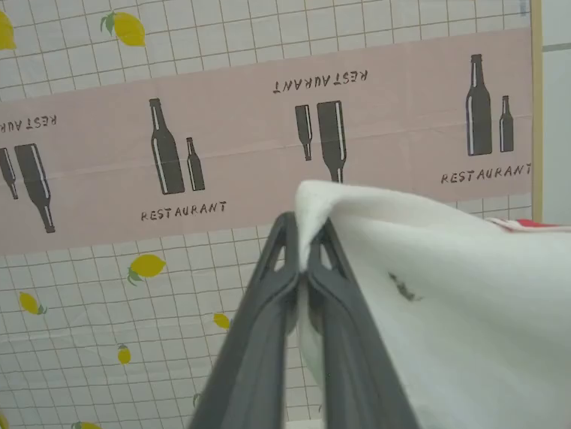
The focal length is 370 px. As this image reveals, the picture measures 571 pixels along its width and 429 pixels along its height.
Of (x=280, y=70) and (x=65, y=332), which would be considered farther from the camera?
(x=65, y=332)

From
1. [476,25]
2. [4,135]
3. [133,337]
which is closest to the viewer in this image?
[476,25]

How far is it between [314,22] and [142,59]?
0.313 meters

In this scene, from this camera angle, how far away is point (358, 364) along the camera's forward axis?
62mm

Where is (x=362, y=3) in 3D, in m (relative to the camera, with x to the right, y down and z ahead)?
(0.134, -0.367, 0.611)

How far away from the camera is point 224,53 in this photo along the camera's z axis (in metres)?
0.636

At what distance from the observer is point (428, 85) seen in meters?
0.643

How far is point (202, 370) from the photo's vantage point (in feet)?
2.665

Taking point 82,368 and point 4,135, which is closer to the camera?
point 4,135

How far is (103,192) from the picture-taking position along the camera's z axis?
2.328 feet

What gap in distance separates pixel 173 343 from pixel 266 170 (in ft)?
1.407

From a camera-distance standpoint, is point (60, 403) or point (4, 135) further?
point (60, 403)

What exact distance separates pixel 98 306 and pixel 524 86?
3.096 ft

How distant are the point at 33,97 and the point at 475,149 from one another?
0.831 meters

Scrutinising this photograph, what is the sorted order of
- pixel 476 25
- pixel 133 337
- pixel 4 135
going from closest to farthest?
1. pixel 476 25
2. pixel 4 135
3. pixel 133 337

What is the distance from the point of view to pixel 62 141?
26.95 inches

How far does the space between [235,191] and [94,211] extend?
28.5 centimetres

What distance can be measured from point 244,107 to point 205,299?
0.398 metres

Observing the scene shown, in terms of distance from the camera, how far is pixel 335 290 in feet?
0.247

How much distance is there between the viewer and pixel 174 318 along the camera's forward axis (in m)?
0.779

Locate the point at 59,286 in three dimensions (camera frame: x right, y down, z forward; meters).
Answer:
(-0.475, 0.151, 0.769)

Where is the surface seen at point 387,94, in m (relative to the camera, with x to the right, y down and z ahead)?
(0.185, -0.219, 0.648)

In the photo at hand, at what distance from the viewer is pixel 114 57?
64.2 centimetres
